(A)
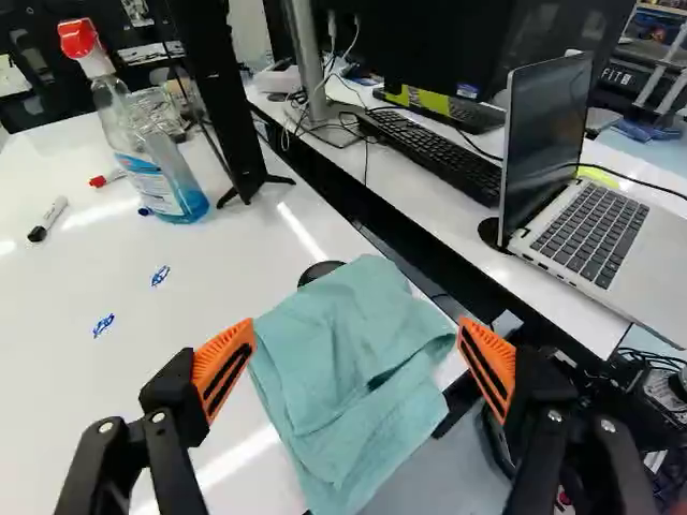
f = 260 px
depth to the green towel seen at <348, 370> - 255 millimetres.
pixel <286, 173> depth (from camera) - 548 millimetres.
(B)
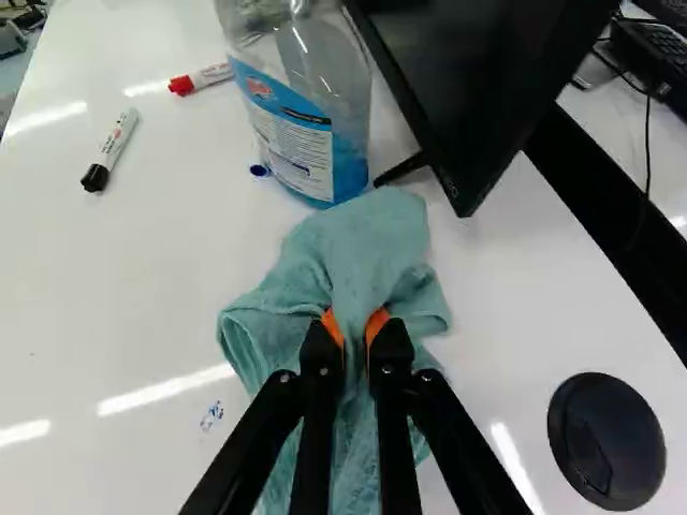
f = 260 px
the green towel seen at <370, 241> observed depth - 181 millimetres.
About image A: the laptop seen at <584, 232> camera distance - 393 millimetres.
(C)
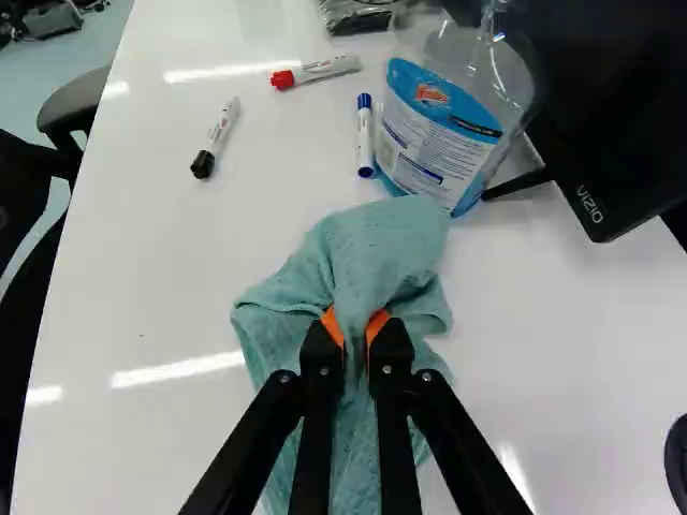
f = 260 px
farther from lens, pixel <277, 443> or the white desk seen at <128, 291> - The white desk seen at <128, 291>.
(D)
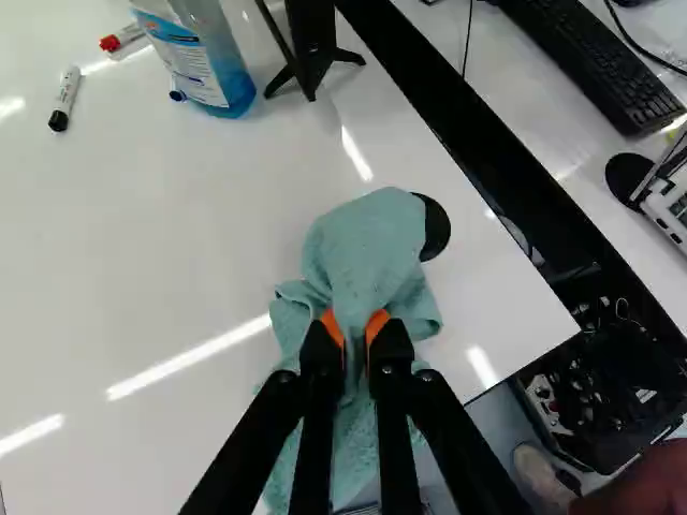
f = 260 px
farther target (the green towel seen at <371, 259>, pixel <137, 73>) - Pixel <137, 73>.
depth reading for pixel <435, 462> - 867 millimetres.
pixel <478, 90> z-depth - 353 millimetres.
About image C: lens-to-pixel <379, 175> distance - 266 millimetres.
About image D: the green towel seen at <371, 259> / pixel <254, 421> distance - 106 millimetres.
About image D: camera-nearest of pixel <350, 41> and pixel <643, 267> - Pixel <643, 267>.
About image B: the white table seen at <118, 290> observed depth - 216 millimetres.
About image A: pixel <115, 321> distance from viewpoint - 313 millimetres.
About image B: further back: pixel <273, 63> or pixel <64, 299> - Pixel <64, 299>.
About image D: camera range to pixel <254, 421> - 103 millimetres.
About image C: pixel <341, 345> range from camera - 129 millimetres.
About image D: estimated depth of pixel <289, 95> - 359 millimetres.
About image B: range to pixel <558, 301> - 218 millimetres.
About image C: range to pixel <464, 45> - 140 millimetres.
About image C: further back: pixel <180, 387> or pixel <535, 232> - Pixel <535, 232>.
